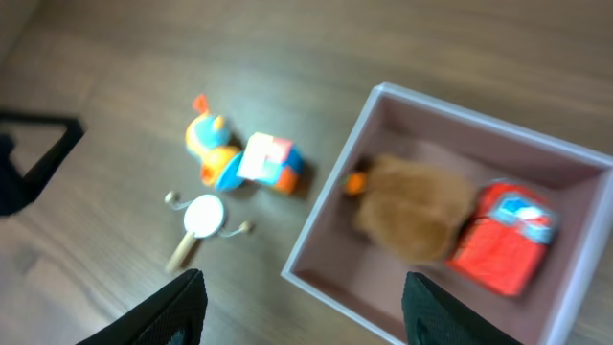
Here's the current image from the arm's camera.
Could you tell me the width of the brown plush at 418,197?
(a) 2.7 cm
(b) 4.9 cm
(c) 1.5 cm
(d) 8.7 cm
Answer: d
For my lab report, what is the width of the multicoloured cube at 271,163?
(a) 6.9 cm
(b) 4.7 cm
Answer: a
